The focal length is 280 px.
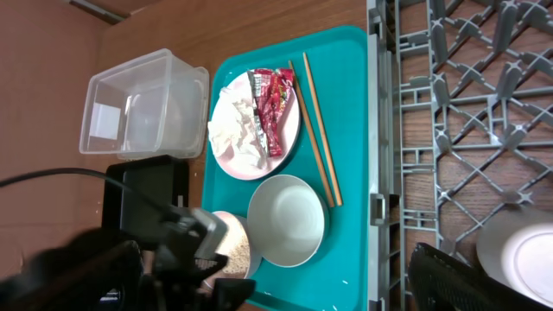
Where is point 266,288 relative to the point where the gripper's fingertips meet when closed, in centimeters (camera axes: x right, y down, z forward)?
(-1.1, 17.0, 33.1)

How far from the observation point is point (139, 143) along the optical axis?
2.238ft

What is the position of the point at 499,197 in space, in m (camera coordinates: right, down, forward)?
(0.230, 0.044, 0.283)

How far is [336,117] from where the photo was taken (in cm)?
40.1

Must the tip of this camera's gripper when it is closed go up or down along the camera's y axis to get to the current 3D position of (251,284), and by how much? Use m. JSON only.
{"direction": "down", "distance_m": 0.121}

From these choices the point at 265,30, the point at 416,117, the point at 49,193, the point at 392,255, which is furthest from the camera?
the point at 49,193

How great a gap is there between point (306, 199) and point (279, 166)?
0.074 m

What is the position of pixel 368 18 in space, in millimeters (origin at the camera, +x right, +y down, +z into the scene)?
(97, -140, 287)

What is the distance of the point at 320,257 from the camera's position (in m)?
0.384

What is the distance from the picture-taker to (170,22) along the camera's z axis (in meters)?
0.688

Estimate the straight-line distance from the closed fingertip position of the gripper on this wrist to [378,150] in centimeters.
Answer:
20.1

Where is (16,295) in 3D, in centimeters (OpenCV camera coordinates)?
(-18.6, 10.2, 20.1)

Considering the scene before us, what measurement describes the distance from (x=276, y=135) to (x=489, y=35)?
0.921 feet

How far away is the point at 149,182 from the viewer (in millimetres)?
636

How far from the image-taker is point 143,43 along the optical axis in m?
0.748

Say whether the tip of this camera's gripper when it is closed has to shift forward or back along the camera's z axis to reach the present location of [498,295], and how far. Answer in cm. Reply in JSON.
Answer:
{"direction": "back", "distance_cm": 3.4}

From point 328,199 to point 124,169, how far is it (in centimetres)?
54.5

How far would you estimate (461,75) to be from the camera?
0.313 metres

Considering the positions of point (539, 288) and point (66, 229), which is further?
point (66, 229)

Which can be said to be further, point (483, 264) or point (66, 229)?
point (66, 229)

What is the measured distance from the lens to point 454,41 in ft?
1.053

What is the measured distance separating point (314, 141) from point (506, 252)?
0.258 m

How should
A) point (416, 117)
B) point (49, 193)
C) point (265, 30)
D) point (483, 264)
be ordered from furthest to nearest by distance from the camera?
1. point (49, 193)
2. point (265, 30)
3. point (416, 117)
4. point (483, 264)

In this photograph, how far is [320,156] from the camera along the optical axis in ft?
1.318

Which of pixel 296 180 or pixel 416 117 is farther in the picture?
pixel 296 180

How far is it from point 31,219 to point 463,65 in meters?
1.034

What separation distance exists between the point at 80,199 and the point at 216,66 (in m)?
0.617
